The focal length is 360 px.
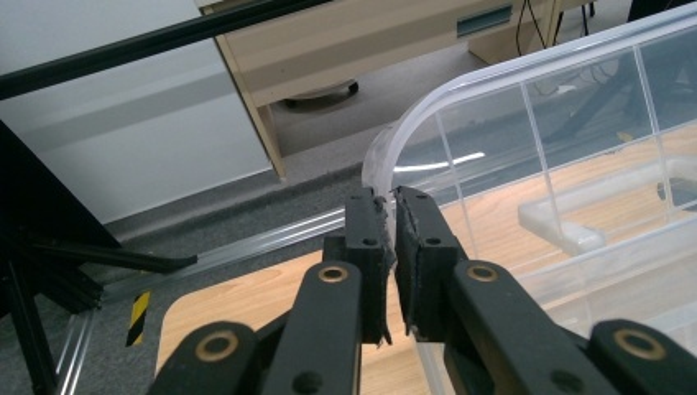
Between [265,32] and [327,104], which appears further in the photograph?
[327,104]

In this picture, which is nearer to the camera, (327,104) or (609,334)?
(609,334)

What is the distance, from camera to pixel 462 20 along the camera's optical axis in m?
1.260

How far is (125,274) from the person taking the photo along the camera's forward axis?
4.124ft

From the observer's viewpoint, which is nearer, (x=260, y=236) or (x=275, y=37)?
(x=275, y=37)

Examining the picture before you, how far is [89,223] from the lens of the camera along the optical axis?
112.2 centimetres

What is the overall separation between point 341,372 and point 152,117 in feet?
4.311

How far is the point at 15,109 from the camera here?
104.6 centimetres

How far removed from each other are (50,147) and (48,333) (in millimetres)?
596

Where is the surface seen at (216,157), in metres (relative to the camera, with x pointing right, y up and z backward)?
(-0.489, 0.144, -1.311)

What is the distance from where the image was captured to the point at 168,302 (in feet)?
3.749

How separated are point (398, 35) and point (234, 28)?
643 mm

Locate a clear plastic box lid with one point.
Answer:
(525, 124)

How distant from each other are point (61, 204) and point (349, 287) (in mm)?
1316

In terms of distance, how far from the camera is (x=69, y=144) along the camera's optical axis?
1.145 meters

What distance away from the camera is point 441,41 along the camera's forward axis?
1.291 meters

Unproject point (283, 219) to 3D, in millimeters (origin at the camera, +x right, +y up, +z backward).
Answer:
(-241, -85, -1315)

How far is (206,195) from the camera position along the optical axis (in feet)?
4.571
